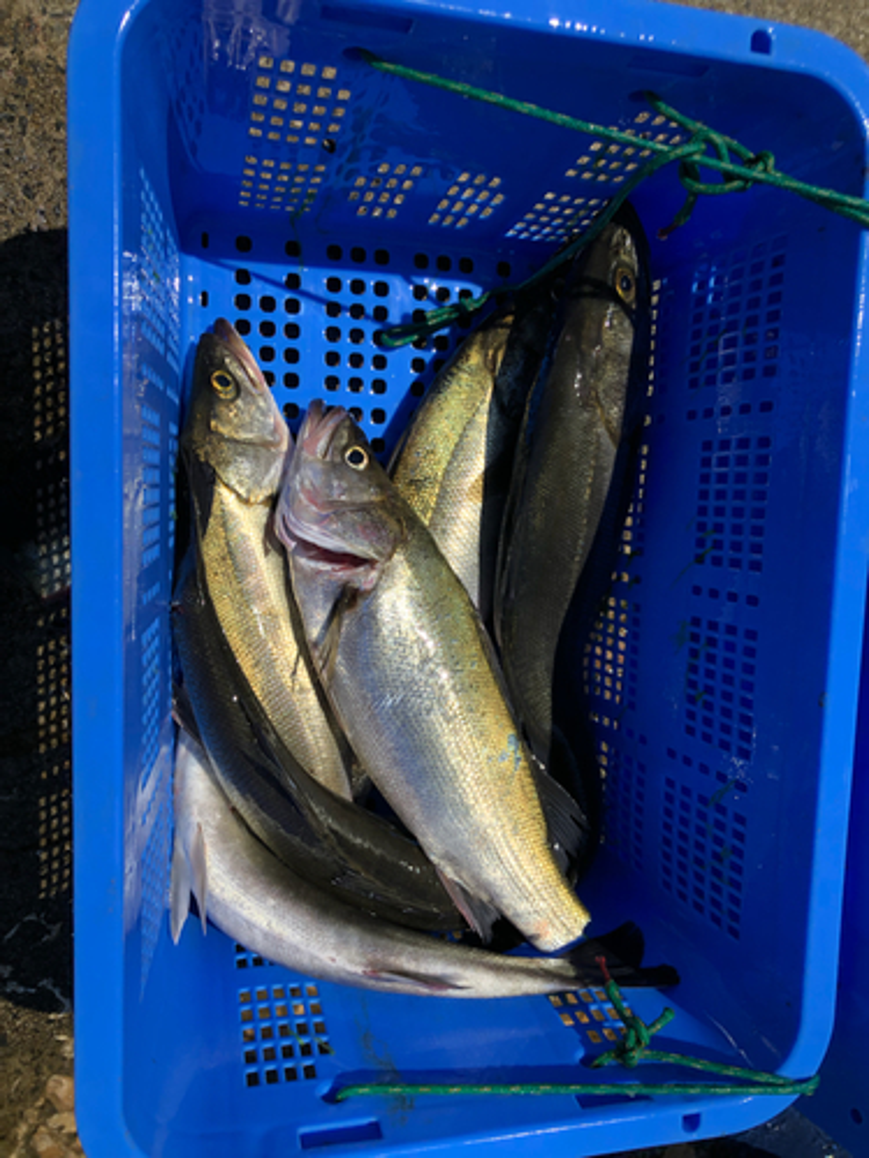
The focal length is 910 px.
the silver fish at (x=420, y=682) z-depth: 558mm
point (x=756, y=702) z distance from camera: 549mm
camera-nearest of point (x=559, y=508) and point (x=522, y=35): point (x=522, y=35)
